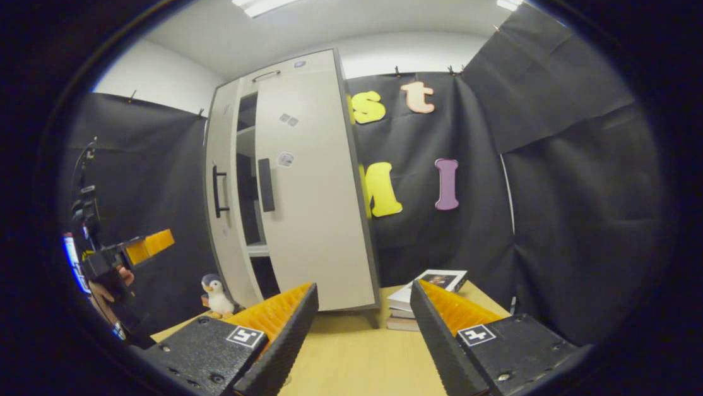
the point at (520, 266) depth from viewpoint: 772mm
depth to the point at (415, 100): 1045mm
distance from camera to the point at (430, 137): 1005mm
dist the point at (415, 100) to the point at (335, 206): 974mm
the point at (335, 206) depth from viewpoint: 501mm
